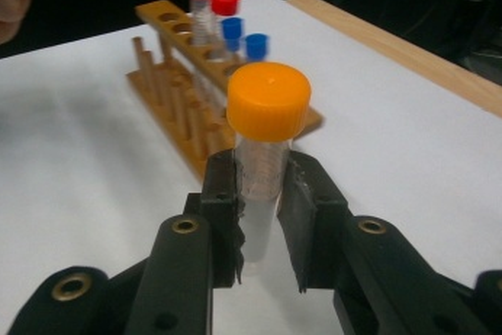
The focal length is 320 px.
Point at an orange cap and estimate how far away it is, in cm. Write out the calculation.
Location: (269, 89)
Edge pixels: (228, 102), (308, 102)
Span in pixels = 308 - 228 = 80 px
Actual span ≈ 1.6 cm
Depth = focal length · actual span / span in pixels = 320 · 1.6 / 80 = 6.4 cm
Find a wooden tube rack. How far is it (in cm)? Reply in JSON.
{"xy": [196, 125], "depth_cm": 24.7}
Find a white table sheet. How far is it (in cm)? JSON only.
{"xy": [71, 180], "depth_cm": 28.1}
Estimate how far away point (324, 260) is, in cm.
7.7
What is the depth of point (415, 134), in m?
0.314
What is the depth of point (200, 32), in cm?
26.6
